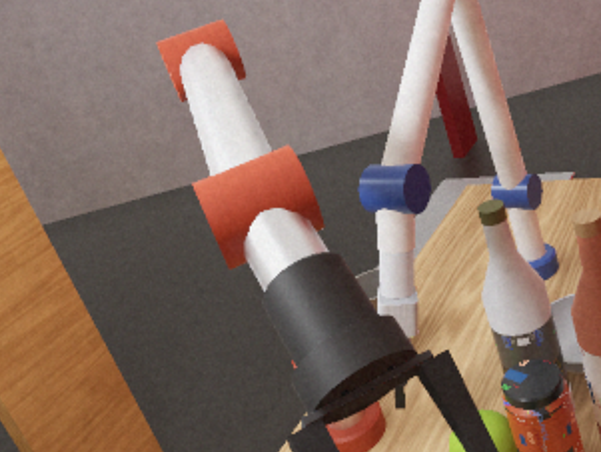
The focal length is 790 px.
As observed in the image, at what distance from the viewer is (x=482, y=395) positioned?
1050mm

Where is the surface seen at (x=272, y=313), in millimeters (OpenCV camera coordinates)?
(-18, 58, 545)

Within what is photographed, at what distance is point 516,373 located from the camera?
2.788ft

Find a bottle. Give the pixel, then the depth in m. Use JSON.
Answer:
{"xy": [516, 299], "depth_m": 0.871}

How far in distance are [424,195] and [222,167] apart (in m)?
0.326

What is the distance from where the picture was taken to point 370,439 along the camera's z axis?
1033 millimetres

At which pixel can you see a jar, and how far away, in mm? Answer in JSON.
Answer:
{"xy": [544, 427], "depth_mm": 816}

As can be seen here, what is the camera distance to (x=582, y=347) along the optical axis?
2.708 feet

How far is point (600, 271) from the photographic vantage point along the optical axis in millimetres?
778

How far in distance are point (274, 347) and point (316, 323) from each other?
2.306 meters

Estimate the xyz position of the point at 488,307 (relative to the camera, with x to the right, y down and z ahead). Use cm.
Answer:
(21.6, 9.4, 89.6)

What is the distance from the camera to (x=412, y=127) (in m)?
0.897

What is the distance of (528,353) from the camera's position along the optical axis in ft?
2.943

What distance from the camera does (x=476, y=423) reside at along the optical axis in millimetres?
502
